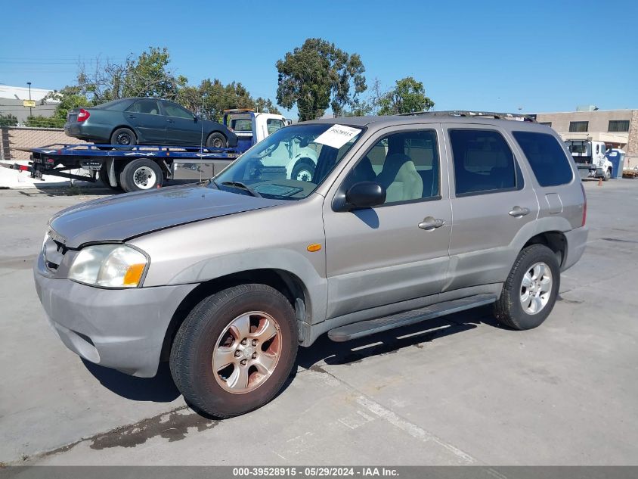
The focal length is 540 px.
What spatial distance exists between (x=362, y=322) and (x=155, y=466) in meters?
1.72

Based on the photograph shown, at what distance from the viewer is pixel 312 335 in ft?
12.3

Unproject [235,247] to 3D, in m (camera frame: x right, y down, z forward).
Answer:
(-0.50, 0.05, 3.25)

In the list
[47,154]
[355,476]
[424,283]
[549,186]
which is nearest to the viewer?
[355,476]

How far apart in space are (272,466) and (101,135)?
41.9 ft

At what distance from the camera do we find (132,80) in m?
30.6

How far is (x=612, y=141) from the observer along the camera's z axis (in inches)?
1959

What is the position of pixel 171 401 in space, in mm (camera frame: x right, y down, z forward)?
(-993, 1092, 3661)

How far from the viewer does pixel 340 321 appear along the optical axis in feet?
12.7

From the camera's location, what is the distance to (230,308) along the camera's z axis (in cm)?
323

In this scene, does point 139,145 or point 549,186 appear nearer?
point 549,186

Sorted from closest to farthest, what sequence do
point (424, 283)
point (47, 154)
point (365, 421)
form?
point (365, 421) < point (424, 283) < point (47, 154)

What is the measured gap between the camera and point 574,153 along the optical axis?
32.3 metres

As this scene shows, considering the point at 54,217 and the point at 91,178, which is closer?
the point at 54,217

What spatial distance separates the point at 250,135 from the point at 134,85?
17.0 meters

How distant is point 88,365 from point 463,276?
3060 mm

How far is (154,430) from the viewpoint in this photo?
327 centimetres

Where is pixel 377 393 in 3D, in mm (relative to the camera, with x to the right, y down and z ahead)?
(413, 1082, 3820)

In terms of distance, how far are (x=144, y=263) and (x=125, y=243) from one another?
0.17m

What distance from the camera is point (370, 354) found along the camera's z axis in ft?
14.8

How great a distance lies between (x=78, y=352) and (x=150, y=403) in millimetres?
666

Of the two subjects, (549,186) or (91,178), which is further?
(91,178)

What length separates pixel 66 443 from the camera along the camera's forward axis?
3.12m
